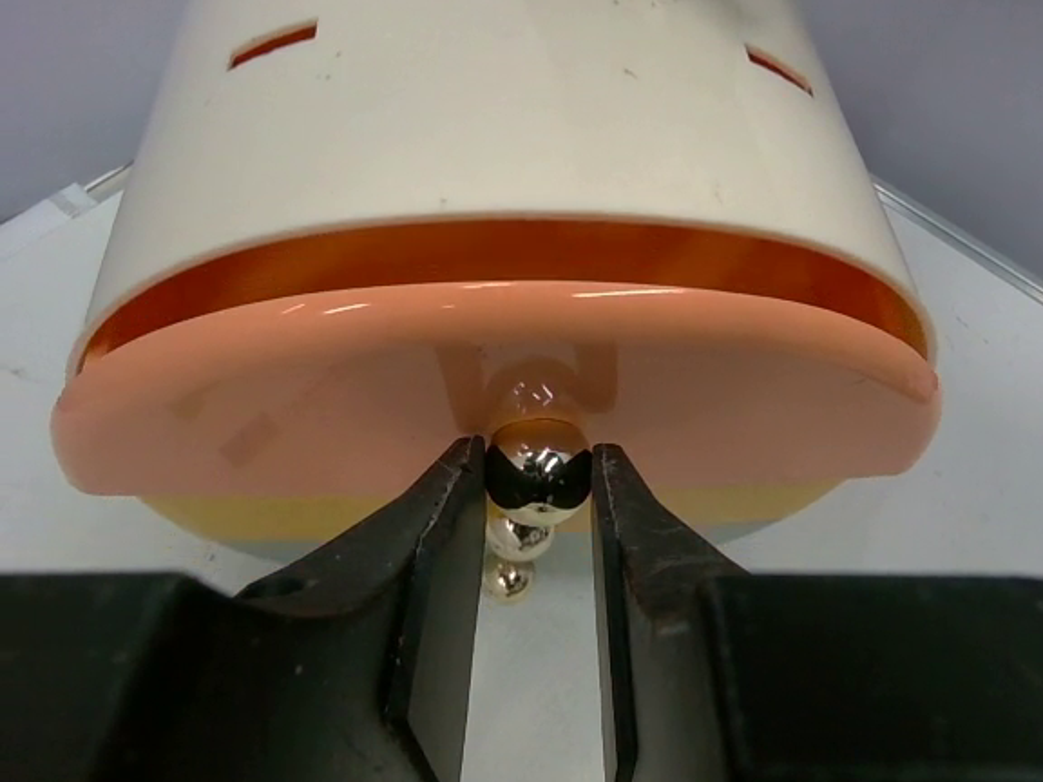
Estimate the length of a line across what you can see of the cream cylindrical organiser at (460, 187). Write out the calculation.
Physical size ≈ 16.6 cm
Edges: (111, 238), (893, 238)
Size in pixels = 893 − 111 = 782 px
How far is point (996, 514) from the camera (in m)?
0.392
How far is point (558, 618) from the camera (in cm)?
33.8
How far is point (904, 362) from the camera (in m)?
0.140
